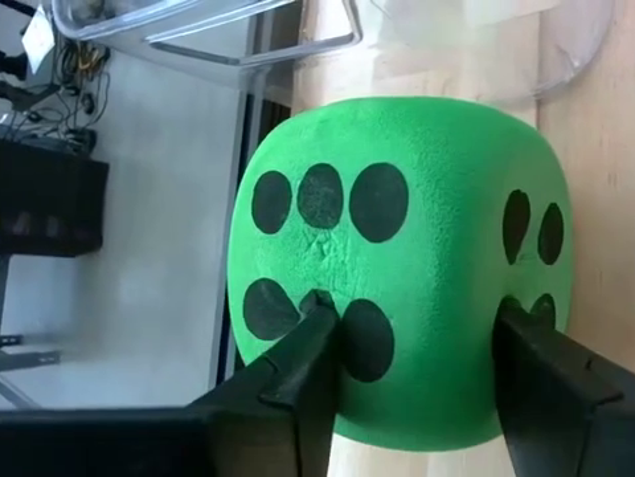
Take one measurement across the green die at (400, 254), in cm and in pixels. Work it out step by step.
Real size ≈ 7.5 cm
Opposite edges: (400, 97), (400, 449)
Apparent size = 449 − 97 = 352 px
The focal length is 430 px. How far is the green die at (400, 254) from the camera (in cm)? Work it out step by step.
Distance from the camera = focal length × real size / apparent size = 430 × 7.5 / 352 = 9.2 cm
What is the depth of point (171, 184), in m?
1.872
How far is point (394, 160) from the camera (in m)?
0.088
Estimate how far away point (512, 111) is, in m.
0.139
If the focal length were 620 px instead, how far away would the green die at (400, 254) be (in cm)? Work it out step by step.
Distance from the camera = focal length × real size / apparent size = 620 × 7.5 / 352 = 13.2 cm
